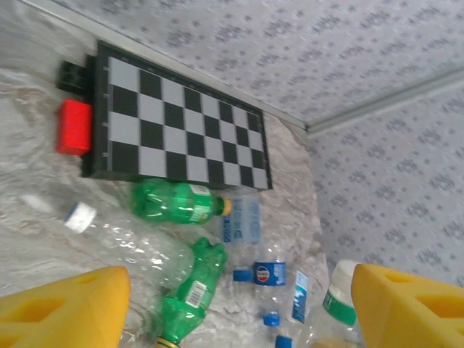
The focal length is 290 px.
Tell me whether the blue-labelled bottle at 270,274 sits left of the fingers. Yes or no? no
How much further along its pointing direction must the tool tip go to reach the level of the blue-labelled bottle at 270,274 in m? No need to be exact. about 0.32 metres
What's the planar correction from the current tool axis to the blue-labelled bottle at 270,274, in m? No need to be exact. right 0.06 metres / down 0.31 metres
